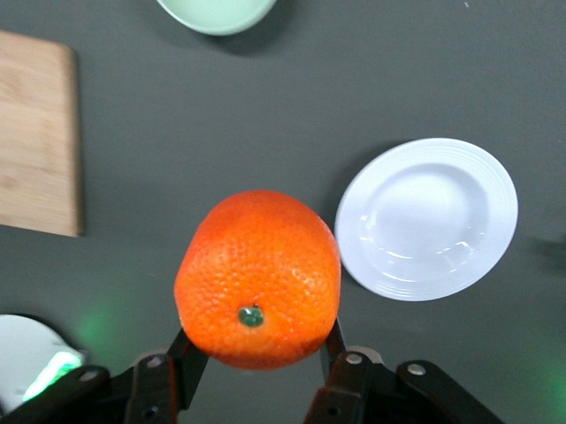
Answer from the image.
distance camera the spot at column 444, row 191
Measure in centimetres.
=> 43.0 cm
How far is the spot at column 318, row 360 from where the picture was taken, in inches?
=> 21.7 in
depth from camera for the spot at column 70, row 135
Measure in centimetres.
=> 41.1 cm
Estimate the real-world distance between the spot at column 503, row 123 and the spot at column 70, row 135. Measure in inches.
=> 20.5 in
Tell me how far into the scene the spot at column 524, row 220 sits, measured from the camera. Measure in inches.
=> 17.8 in
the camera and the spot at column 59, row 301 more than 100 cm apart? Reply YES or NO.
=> NO
